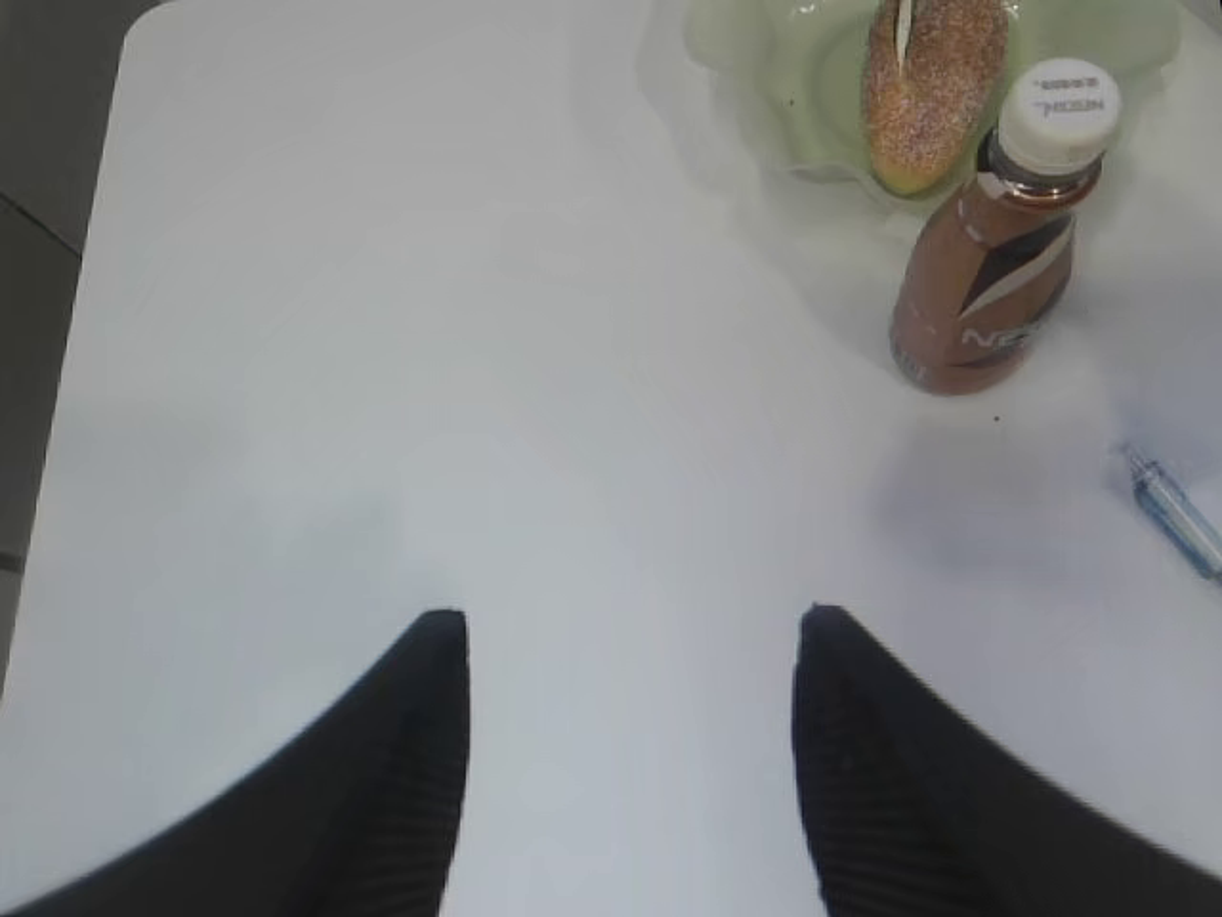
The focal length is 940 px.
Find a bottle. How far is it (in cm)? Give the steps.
Pixel: (990, 266)
Edge pixels: (956, 194), (1070, 264)
Apparent size = sqrt((1070 - 956)^2 + (264 - 194)^2) = 134 px
True size ≈ 4.9 cm
Depth = focal length * true size / apparent size = 940 * 4.9 / 134 = 34.4 cm
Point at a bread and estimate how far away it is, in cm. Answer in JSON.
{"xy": [923, 104], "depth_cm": 41.7}
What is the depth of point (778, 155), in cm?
47.4
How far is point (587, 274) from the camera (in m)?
0.47
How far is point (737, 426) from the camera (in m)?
0.43
